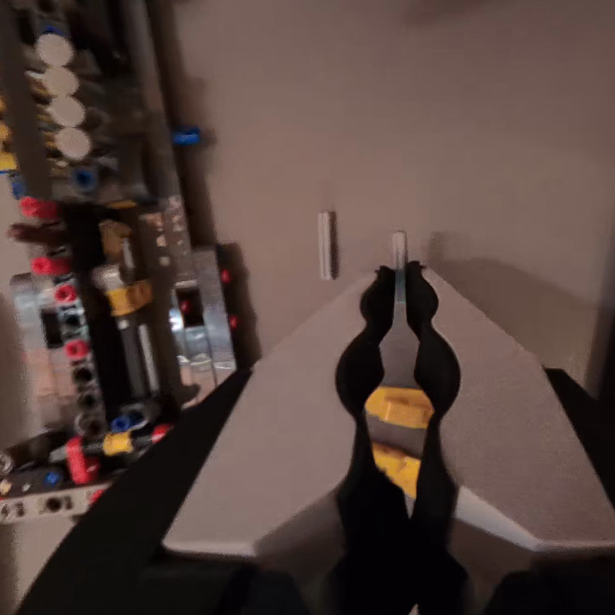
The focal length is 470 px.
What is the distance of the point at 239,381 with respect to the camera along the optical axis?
9.7 cm

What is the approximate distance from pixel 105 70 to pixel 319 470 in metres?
0.156

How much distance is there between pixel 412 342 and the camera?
0.167m

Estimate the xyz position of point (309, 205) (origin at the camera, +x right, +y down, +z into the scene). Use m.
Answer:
(0.003, -0.036, 0.173)

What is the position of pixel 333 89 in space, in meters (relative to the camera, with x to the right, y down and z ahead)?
(0.011, -0.075, 0.169)

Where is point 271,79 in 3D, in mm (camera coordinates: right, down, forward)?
(-10, -78, 173)

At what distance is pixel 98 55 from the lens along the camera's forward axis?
6.73 inches

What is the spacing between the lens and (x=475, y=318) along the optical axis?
10.6 cm

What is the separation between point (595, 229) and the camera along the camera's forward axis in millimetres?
150

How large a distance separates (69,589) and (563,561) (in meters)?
0.063

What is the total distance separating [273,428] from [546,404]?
0.163 ft

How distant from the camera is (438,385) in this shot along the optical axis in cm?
9.8

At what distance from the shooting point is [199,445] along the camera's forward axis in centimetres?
8.4

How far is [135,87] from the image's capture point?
17.7 centimetres

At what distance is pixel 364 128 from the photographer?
0.167m
